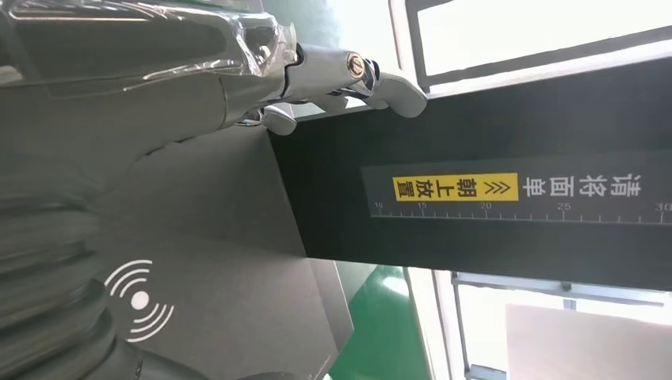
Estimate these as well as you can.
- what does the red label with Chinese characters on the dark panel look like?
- The label isn't red, it's yellow with dark characters and a double chevron arrow.
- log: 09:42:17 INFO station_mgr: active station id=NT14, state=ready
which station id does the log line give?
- NT14
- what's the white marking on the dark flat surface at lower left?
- It's a white dot with curved arcs on two sides, like a wireless signal symbol.
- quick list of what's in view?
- A grey robot hand and arm with clear plastic film on it, a dark panel with Chinese text and a ruler scale, a dark surface with a white symbol, a green floor area and bright window-like panes.
- Is the plate at column 229, row 317 less than 20 inches from the camera?
- yes
